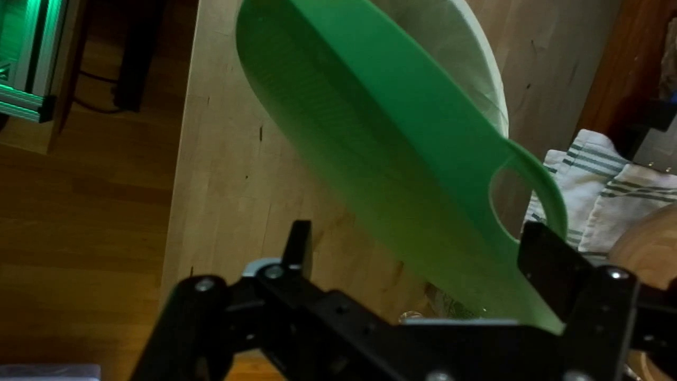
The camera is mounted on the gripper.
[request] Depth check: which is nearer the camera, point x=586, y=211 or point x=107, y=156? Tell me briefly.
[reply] Point x=586, y=211.
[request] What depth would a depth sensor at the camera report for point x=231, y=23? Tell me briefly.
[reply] It's roughly 0.51 m from the lens.
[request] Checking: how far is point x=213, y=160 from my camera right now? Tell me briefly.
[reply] 0.55 m, roughly.
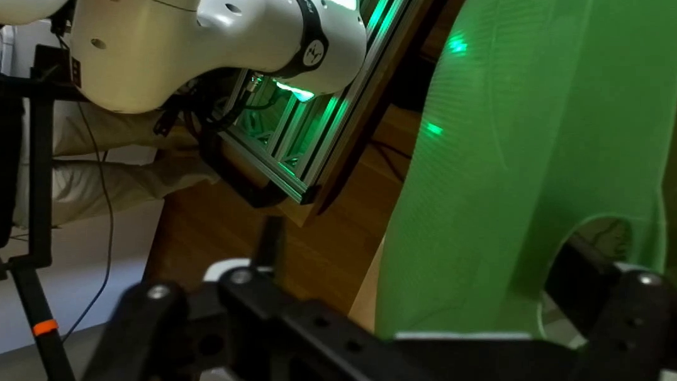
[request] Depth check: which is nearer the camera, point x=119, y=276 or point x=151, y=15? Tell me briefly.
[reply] Point x=151, y=15.
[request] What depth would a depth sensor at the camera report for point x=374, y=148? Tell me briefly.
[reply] It's roughly 1.63 m from the lens.
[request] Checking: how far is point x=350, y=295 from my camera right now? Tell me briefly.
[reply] 1.76 m, roughly.
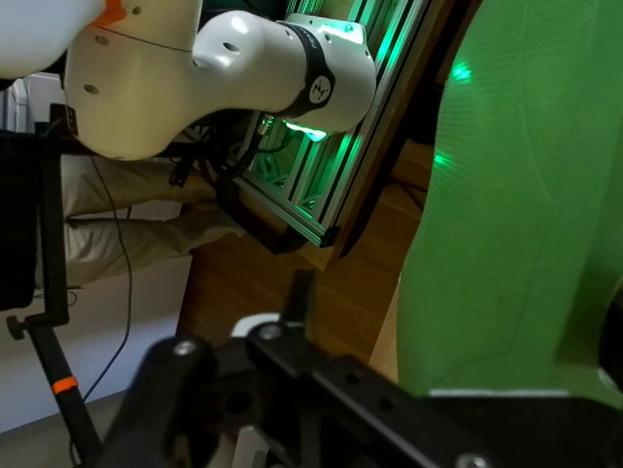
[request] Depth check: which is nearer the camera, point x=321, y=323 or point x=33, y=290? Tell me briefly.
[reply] Point x=33, y=290.
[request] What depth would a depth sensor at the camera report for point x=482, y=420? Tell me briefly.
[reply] It's roughly 0.09 m from the lens.
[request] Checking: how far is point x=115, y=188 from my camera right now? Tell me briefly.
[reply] 1.46 m, roughly.
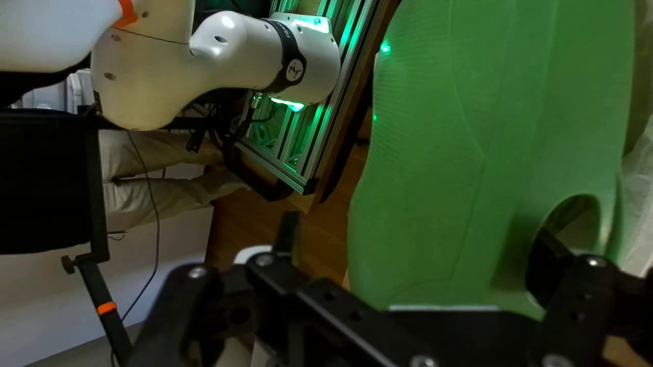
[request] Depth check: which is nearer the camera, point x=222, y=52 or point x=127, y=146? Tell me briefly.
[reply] Point x=222, y=52.
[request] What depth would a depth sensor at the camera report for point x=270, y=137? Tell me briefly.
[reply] It's roughly 0.84 m from the lens.
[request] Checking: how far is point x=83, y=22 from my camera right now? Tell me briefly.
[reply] 0.42 m, roughly.
